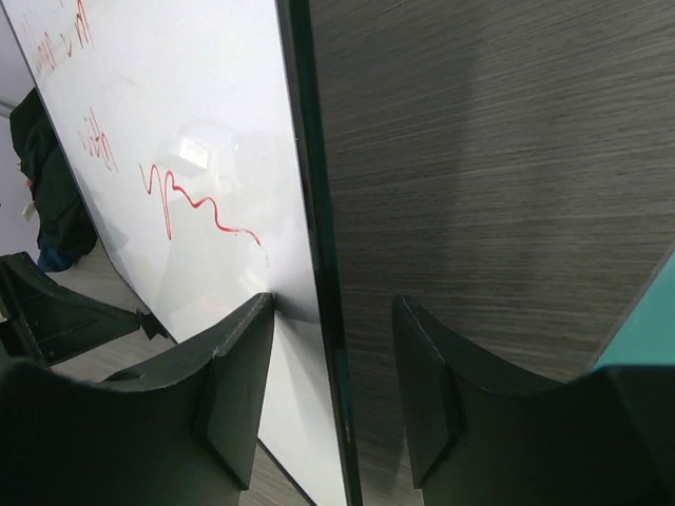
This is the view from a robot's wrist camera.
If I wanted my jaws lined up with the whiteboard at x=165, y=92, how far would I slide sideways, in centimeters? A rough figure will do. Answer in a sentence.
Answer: With respect to the gripper tips, the lateral displacement of the whiteboard at x=165, y=92 is 7 cm to the left.
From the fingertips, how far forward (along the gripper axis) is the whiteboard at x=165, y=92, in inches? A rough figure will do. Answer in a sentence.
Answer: Along the tool axis, the whiteboard at x=165, y=92 sits beyond the tool tip by 3 in.
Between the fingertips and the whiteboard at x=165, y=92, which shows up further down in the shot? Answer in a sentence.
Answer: The fingertips are further down in the shot.
